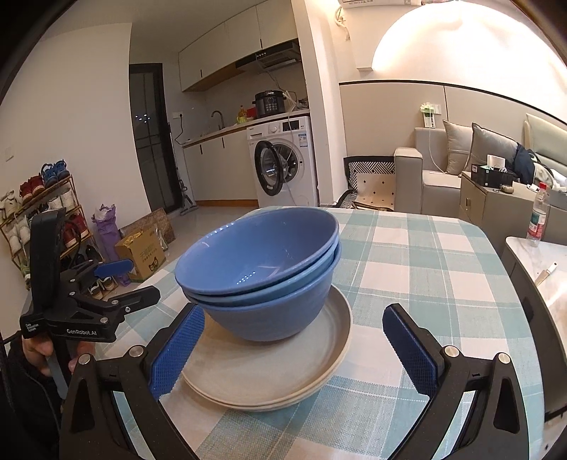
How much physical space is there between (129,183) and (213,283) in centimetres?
181.9

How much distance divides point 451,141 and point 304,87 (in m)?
1.501

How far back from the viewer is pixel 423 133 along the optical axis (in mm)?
1443

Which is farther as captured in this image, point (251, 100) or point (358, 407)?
point (251, 100)

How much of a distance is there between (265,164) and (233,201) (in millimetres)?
769

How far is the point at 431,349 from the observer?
0.213ft

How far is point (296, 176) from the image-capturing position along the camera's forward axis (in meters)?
1.773

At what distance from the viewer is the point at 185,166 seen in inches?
97.72

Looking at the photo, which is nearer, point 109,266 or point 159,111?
point 109,266

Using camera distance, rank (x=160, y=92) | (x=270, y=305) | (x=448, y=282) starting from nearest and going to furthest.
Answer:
(x=270, y=305) → (x=448, y=282) → (x=160, y=92)

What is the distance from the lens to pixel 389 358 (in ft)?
0.634

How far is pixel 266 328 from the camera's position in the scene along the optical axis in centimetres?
17.0

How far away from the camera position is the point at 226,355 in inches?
8.20

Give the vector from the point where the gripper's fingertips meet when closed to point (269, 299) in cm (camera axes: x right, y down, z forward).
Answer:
(-1.8, 0.1, 1.6)

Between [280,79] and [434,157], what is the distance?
178.0 cm

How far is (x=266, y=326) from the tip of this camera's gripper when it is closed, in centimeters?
5.4

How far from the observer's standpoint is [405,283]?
0.296 m

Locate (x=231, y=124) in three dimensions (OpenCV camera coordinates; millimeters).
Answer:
(-809, -1564, 2422)

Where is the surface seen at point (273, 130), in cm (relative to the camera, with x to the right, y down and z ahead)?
(-17.1, -96.1, 164.4)

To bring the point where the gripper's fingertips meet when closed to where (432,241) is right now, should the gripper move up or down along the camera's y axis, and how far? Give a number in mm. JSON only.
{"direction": "up", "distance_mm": 44}

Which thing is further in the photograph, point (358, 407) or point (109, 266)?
point (109, 266)

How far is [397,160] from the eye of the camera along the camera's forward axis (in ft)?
3.785

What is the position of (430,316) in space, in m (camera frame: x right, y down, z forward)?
(0.176, 0.093, 0.229)

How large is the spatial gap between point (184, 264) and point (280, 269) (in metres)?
0.115

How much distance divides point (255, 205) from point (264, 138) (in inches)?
30.49

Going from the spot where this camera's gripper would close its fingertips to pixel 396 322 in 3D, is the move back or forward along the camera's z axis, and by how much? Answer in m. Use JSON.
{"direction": "back", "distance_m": 0.039}

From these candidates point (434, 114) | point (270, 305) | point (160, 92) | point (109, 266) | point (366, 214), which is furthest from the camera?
point (160, 92)
